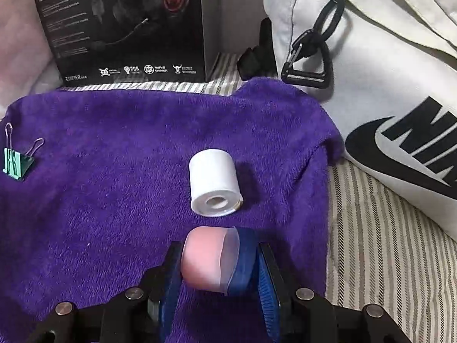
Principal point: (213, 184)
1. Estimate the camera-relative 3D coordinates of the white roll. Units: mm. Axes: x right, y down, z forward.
(-2, 4, 128)
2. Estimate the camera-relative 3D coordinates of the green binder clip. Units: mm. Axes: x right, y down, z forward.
(-190, -23, 163)
